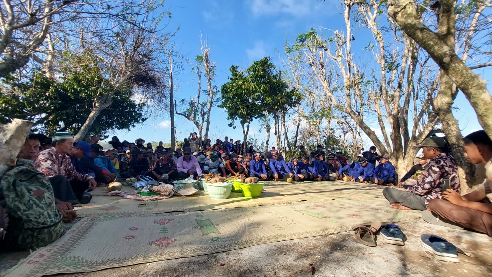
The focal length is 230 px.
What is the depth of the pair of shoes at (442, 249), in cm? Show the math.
Endpoints: (420, 236), (459, 261)
Real size ≈ 37.8 cm
Size in the image = √((459 − 420)² + (261 − 236)²) = 46 px
Distance from the camera = focal length × real size ÷ size in the image = 230 × 37.8 ÷ 46 = 189.0 cm
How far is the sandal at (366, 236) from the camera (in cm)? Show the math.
Endpoints: (359, 226), (372, 246)
Real size ≈ 23.4 cm
Size in the image = √((372 − 359)² + (246 − 226)²) = 24 px
Distance from the camera = focal length × real size ÷ size in the image = 230 × 23.4 ÷ 24 = 224.2 cm
